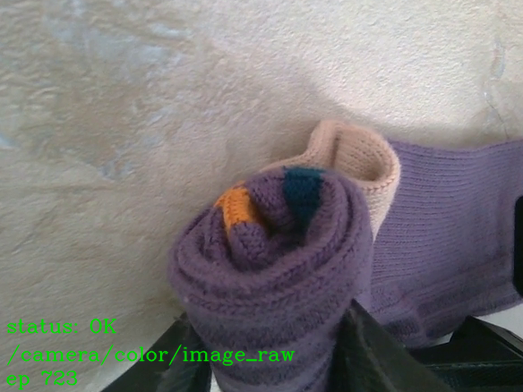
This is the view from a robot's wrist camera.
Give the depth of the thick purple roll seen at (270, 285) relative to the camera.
Roughly 6.9 centimetres

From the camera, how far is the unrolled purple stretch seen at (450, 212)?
Roughly 12.8 centimetres

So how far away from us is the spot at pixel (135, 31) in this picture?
Roughly 7.4 centimetres

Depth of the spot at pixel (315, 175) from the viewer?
Roughly 8.8 centimetres

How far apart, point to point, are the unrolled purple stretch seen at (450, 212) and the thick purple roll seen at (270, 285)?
Roughly 9.1 centimetres

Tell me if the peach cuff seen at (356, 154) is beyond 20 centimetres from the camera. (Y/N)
N

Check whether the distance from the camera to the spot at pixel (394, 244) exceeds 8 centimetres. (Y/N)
Y

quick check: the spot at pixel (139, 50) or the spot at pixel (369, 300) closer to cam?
The spot at pixel (139, 50)

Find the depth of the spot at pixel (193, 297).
Roughly 7.0 centimetres

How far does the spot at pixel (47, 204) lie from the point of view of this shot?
Roughly 7.4 centimetres

